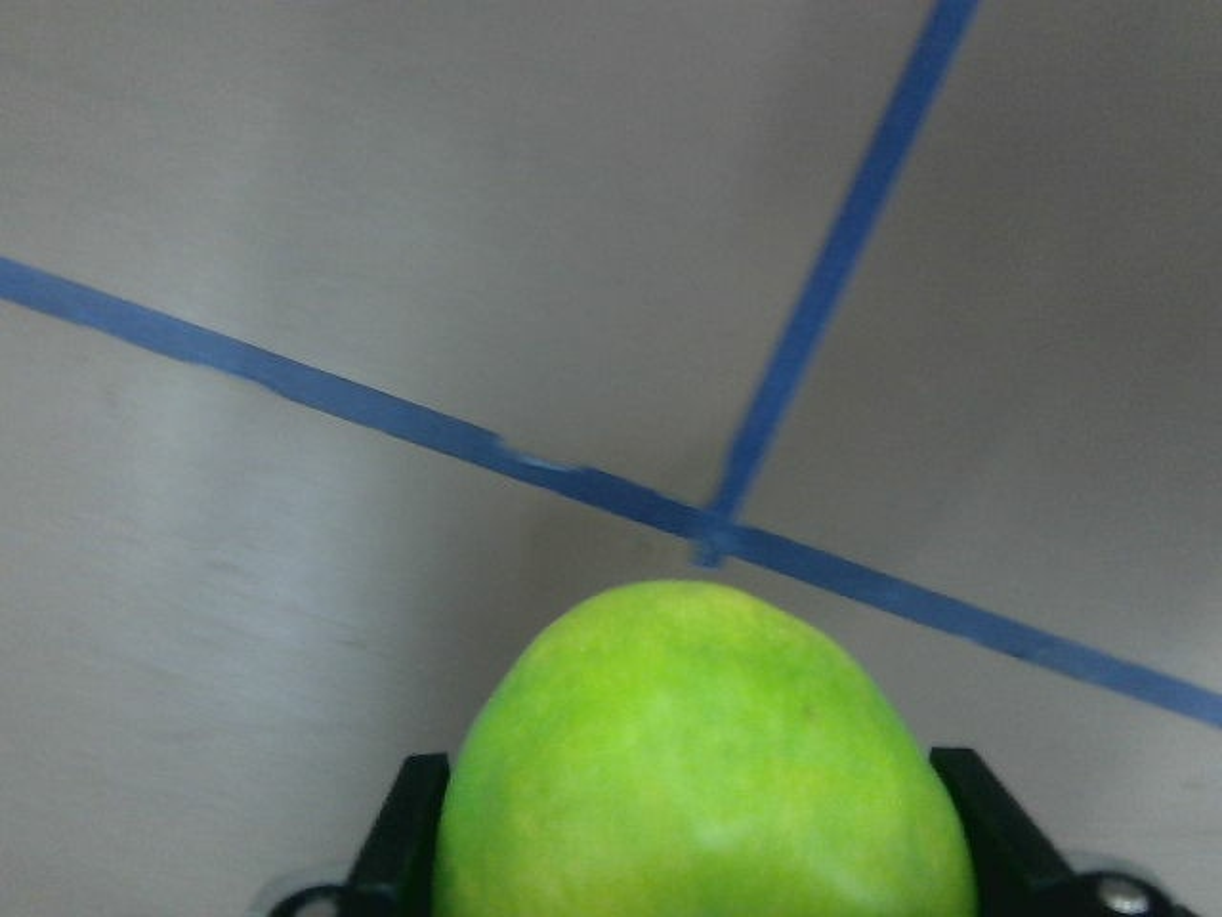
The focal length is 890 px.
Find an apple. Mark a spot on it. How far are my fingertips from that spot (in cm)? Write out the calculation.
Where the fingertips would meet: pixel (684, 779), depth ≈ 16.0 cm
Apple: pixel (680, 755), depth ≈ 12.2 cm
Forward = object depth - fingertip depth = 12.2 - 16.0 = -3.8 cm
Right of the fingertips ≈ -0.4 cm
Down from the fingertips ≈ -1.7 cm
Distance = √(forward² + right² + down²) = √((-3.8)² + (-0.4)² + (-1.7)²) = 4.2 cm
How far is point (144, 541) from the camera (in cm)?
23.6
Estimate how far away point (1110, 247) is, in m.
0.226
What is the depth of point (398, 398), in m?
0.229
